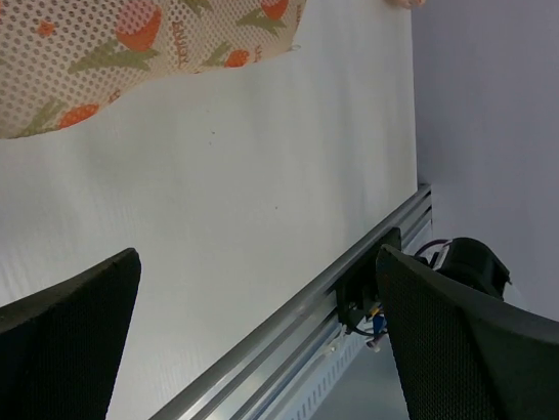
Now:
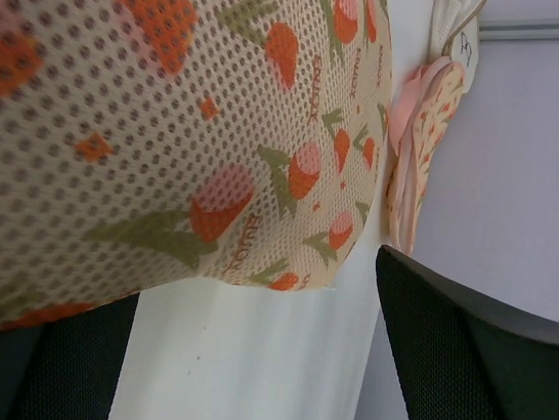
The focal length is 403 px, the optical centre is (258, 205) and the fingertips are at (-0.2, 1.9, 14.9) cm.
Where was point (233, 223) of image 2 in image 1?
[159, 33]
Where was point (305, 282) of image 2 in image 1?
[258, 52]
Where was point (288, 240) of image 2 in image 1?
[219, 28]
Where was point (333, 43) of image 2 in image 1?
out of view
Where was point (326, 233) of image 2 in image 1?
[258, 9]
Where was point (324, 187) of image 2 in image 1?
out of view
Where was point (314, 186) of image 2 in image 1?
out of view
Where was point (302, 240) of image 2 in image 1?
[235, 23]
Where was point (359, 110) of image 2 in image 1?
out of view
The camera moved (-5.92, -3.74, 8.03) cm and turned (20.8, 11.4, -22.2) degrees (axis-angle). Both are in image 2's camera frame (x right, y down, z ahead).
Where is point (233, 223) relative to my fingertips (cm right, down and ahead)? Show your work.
Match in image 1: (159, 33)
Lens distortion: small
Without the rotation = (159, 33) rotated by (-20.8, -11.4, 22.2) degrees = (128, 143)
Disparity in x = 128 - 233 = -105 px
Pixels from centre = 128 - 258 = -130 px
Depth = (focal length * move right - pixels from centre * move ahead) / disparity = (403 * (-5.92) - (-130) * 8.03) / (-105) = (-2385.76 - (-1043.9)) / (-105) = -1341.86 / (-105) = 12.8 cm
Right of the camera = (x - centre x) * depth / focal length = (233 - 258) * 12.8 / 403 = -0.8 cm
Down from the camera = (y - centre y) * depth / focal length = (223 - 205) * 12.8 / 403 = 0.6 cm
From the fingertips = (right, down, depth) - fingertips = (-0.8, 0.6, 12.8) - (-0.2, 1.9, 14.9) = (-0.6, -1.3, -2.1) cm
If I closed now, would that point be between the fingertips? no
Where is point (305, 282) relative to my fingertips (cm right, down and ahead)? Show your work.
Match in image 1: (258, 52)
Lens distortion: small
Without the rotation = (258, 52) rotated by (-20.8, -11.4, 22.2) degrees = (208, 197)
Disparity in x = 208 - 305 = -97 px
Pixels from centre = 208 - 258 = -50 px
Depth = (focal length * move right - pixels from centre * move ahead) / disparity = (403 * (-5.92) - (-50) * 8.03) / (-97) = (-2385.76 - (-401.5)) / (-97) = -1984.26 / (-97) = 20.5 cm
Right of the camera = (x - centre x) * depth / focal length = (305 - 258) * 20.5 / 403 = 2.4 cm
Down from the camera = (y - centre y) * depth / focal length = (282 - 205) * 20.5 / 403 = 3.9 cm
From the fingertips = (right, down, depth) - fingertips = (2.4, 3.9, 20.5) - (-0.2, 1.9, 14.9) = (2.6, 2.0, 5.6) cm
If I closed now, would that point be between the fingertips? no
